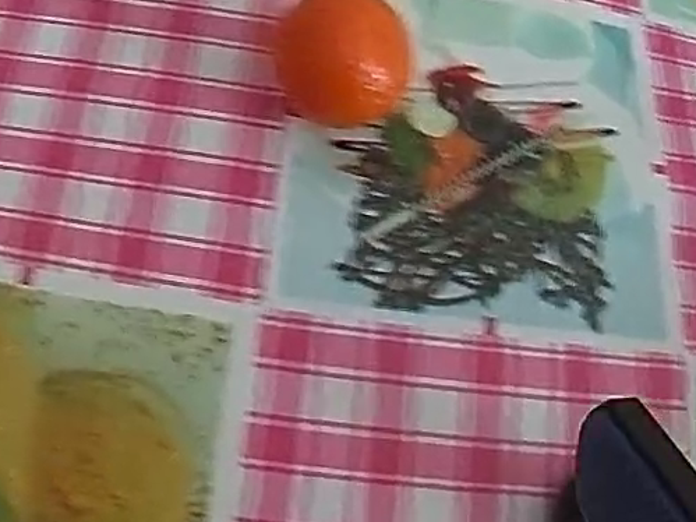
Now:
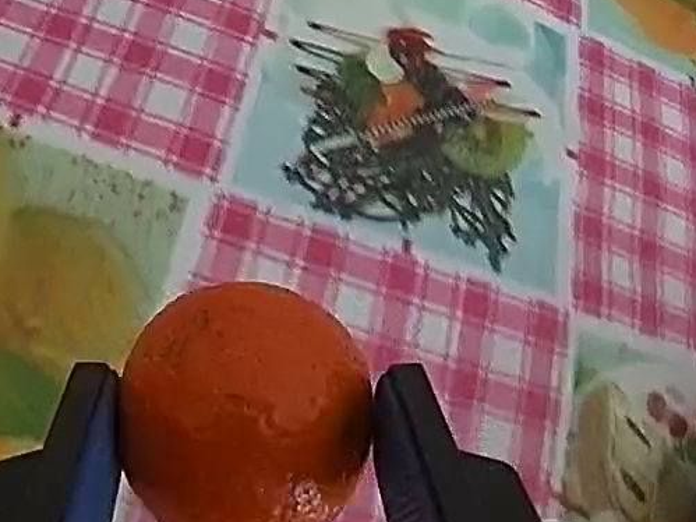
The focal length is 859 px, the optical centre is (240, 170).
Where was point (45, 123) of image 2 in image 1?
[59, 272]
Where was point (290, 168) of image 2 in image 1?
[344, 264]
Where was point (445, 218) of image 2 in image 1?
[529, 282]
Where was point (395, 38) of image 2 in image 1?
[439, 81]
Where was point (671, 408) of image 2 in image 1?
out of view
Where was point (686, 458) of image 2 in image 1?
out of view
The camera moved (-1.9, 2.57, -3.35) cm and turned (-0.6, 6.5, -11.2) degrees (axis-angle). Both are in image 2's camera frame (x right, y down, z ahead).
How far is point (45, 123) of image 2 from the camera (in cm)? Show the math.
Match in image 1: (59, 272)
Lens distortion: small
With the camera's turn undone = (59, 272) rotated by (0.6, -6.5, 11.2) degrees = (-61, 218)
Disparity in x = -61 − 45 = -106 px
Pixels from centre = -61 − 240 = -301 px
Depth = (focal length × move right − pixels from centre × move ahead) ÷ disparity = (859 × (-1.9) − (-301) × (-3.35)) ÷ (-106) = (-1632.1 − 1008.35) ÷ (-106) = -2640.45 ÷ (-106) = 24.9 cm
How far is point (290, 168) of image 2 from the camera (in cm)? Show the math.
Match in image 1: (344, 264)
Lens distortion: small
With the camera's turn undone = (344, 264) rotated by (0.6, -6.5, 11.2) degrees = (227, 263)
Disparity in y = 263 − 168 = 95 px
Pixels from centre = 263 − 170 = 93 px
Depth = (focal length × move down − pixels from centre × move ahead) ÷ disparity = (859 × 2.57 − 93 × (-3.35)) ÷ 95 = (2207.63 − (-311.55)) ÷ 95 = 2519.18 ÷ 95 = 26.5 cm
